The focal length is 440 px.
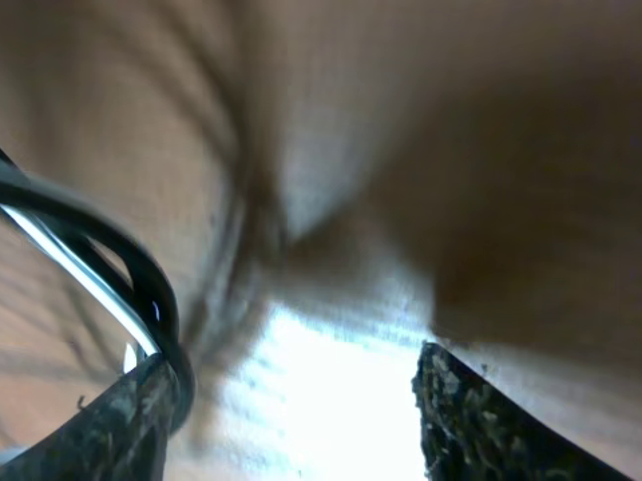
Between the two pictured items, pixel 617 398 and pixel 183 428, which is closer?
pixel 617 398

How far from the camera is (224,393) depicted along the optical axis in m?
0.14

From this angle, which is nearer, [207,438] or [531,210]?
[531,210]

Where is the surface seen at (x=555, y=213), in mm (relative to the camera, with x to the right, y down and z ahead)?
(50, -6, 97)

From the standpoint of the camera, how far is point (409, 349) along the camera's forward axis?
0.371ft

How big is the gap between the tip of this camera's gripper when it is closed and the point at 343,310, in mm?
31

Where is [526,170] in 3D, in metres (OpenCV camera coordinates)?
(0.044, -0.015, 0.097)

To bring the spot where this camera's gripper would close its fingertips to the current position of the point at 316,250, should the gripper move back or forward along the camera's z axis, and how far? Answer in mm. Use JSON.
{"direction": "forward", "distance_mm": 21}

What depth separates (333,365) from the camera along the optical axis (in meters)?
0.12

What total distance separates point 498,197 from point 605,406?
2.06 inches

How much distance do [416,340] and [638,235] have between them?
5.2 cm

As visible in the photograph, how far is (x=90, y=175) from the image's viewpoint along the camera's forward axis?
0.445 ft

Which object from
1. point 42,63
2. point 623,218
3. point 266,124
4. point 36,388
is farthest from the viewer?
point 36,388

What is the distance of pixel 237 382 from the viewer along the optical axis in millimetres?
133

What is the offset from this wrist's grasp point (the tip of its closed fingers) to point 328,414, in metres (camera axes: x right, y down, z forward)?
(0.010, 0.015, 0.030)

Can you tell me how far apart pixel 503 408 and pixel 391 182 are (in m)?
0.05

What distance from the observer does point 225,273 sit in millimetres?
126

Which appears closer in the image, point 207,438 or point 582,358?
point 582,358

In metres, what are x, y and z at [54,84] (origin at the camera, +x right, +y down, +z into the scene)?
(-0.087, -0.051, 0.133)

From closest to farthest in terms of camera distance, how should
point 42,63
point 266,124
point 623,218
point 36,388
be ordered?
point 623,218 < point 266,124 < point 42,63 < point 36,388

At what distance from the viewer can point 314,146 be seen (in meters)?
0.11

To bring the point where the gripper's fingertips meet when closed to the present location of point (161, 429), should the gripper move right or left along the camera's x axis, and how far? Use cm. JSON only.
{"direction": "left", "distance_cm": 2.4}

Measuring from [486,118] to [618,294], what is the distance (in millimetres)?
46

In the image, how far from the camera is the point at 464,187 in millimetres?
101

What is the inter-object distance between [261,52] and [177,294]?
0.08 metres

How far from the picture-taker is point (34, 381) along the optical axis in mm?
166

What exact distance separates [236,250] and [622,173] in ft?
0.30
